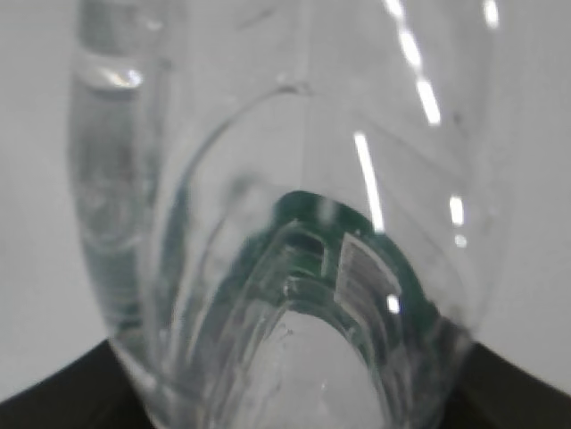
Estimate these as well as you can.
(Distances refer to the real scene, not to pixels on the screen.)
Please give distance of point (19, 169) from point (32, 183).
0.016 m

Estimate the distance from the camera to point (32, 184).
A: 0.563 m
B: 0.279 m
B: 0.279 m

What is the distance between the camera and point (19, 169)?
A: 0.265 m
B: 0.131 m
C: 0.065 m
D: 0.536 m
A: 0.265 m

What's the camera depth reading for point (59, 189)?
A: 0.148 m
B: 0.305 m
B: 0.305 m

Estimate the camera's range to point (556, 246).
A: 0.577 m
B: 0.268 m
C: 1.244 m
D: 2.682 m
B: 0.268 m

What depth does the camera see point (546, 293) at?
A: 0.268 m
B: 0.165 m
C: 0.435 m
D: 0.101 m
A: 0.268 m

In the actual world, point (32, 184) is how far from point (59, 189)?
A: 0.027 m
B: 0.013 m
A: 0.027 m

Say the depth of point (32, 183).
A: 0.063 m
B: 0.030 m
C: 0.279 m
D: 0.132 m
C: 0.279 m

